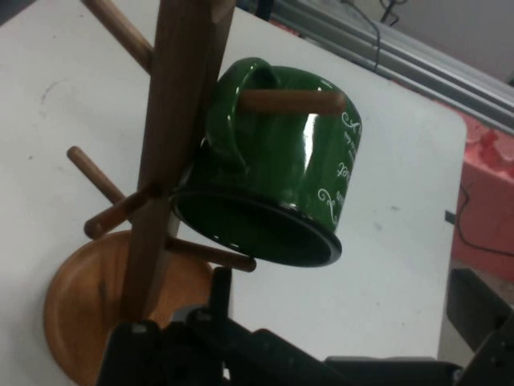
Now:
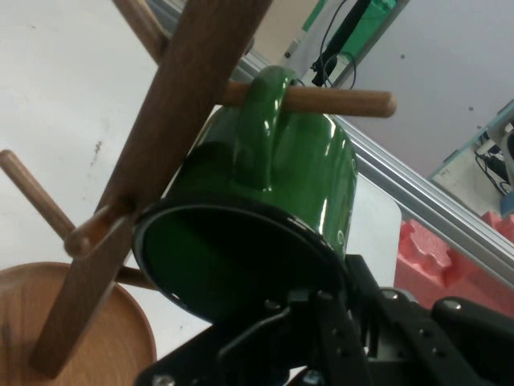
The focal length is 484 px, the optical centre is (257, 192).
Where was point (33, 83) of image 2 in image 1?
[92, 71]
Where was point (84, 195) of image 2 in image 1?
hidden
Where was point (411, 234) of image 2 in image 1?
[495, 142]
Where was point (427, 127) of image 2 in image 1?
[499, 25]
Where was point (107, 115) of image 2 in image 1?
hidden
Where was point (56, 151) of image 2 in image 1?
[121, 130]
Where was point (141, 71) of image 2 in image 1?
hidden
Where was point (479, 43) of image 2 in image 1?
out of view
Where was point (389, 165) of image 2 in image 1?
[456, 75]
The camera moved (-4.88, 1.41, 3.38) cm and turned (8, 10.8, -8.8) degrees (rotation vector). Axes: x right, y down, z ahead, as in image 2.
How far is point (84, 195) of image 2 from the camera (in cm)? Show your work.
In image 1: hidden, so can't triangulate
Depth: about 47.5 cm
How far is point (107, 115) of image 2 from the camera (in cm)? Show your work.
In image 1: hidden, so can't triangulate
Depth: about 56.4 cm
